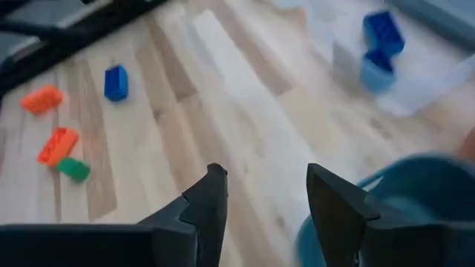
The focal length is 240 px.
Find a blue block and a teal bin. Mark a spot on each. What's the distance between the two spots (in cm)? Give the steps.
Blue block: pixel (116, 87), depth ≈ 41.2 cm
Teal bin: pixel (424, 185), depth ≈ 21.3 cm
Difference in the image plane ≈ 39.8 cm
Depth difference = 41.2 − 21.3 = 19.9 cm
Total distance = √(difference in the image plane² + depth difference²) = √(39.8² + 19.9²) = 44.5 cm
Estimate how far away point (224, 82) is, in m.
0.380
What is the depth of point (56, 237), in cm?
3.6
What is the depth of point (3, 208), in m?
0.385
